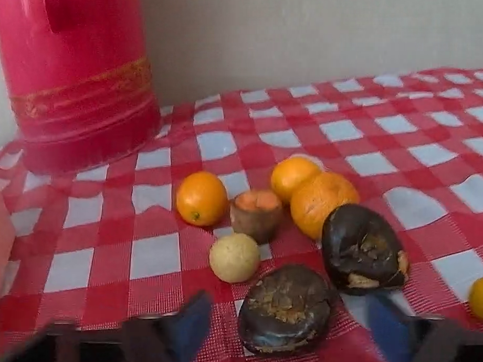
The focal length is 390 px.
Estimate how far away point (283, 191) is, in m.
0.233
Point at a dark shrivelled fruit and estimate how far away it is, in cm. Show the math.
Location: (285, 309)
Edges: (246, 348), (323, 277)
Size in the image = √((323 − 246)² + (348 − 277)²) = 105 px
Physical size ≈ 4.3 cm
Depth = focal length × physical size ÷ size in the image = 390 × 4.3 ÷ 105 = 16.0 cm
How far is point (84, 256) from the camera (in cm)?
21.4
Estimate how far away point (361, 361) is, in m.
0.153
